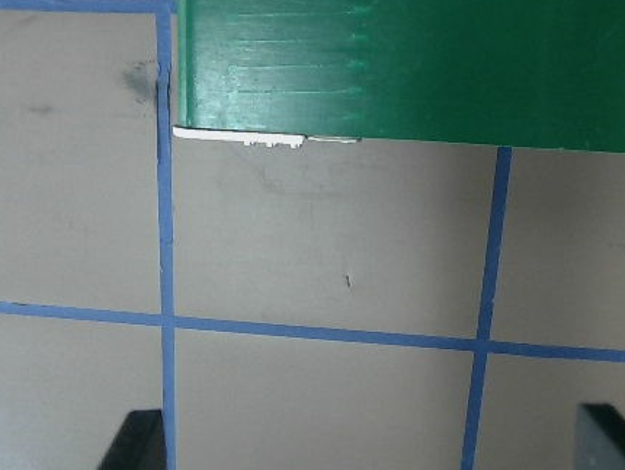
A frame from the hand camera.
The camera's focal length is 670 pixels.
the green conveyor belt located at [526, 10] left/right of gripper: right
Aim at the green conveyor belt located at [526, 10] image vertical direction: up
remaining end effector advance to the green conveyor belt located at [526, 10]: 235 mm
